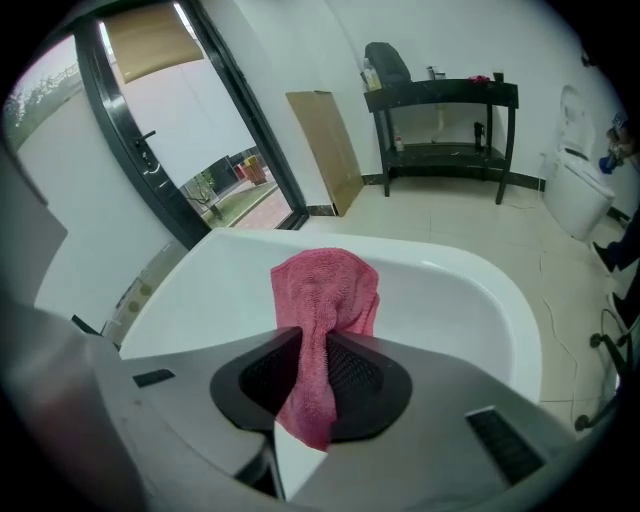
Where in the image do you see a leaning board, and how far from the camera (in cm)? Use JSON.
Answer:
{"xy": [325, 150], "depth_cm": 95.1}

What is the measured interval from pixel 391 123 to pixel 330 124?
509 mm

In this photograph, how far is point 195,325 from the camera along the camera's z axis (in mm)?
387

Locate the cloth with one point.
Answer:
[325, 290]

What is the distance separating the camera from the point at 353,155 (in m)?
1.21

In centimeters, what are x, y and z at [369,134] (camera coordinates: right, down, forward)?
(42.9, -103.4, 104.0)

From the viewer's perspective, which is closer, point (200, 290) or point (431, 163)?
point (200, 290)

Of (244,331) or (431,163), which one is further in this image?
(431,163)

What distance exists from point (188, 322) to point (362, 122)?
166.0 centimetres

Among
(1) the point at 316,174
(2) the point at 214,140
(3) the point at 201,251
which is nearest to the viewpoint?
(3) the point at 201,251

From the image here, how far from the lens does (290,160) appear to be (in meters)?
1.00

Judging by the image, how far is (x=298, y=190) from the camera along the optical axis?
3.832 feet

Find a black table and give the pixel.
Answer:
(440, 95)

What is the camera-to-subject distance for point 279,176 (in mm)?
1070

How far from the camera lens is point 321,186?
41.26 inches

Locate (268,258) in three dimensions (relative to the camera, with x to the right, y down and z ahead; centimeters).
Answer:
(-9.2, 0.4, 26.9)

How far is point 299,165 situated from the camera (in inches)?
39.42

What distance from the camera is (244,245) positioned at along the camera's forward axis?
12.03 inches

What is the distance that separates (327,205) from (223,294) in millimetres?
957

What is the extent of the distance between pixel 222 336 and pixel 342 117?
1.68 meters
